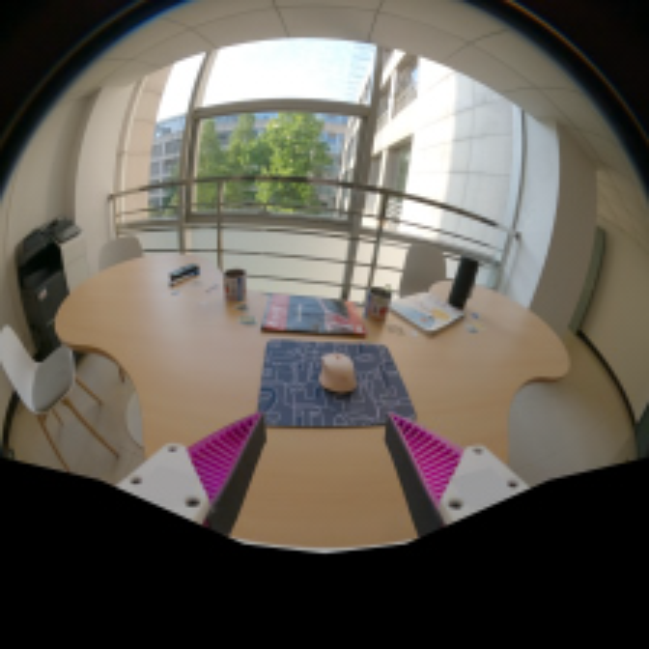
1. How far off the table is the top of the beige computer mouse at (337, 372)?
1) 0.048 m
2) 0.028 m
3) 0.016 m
1) 0.048 m
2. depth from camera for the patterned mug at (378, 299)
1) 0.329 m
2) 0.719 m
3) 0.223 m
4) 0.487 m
2) 0.719 m
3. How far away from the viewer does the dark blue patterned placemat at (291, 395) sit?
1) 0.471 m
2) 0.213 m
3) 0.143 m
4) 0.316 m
1) 0.471 m
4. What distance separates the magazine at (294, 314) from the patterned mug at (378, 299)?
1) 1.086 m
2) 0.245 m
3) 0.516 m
2) 0.245 m
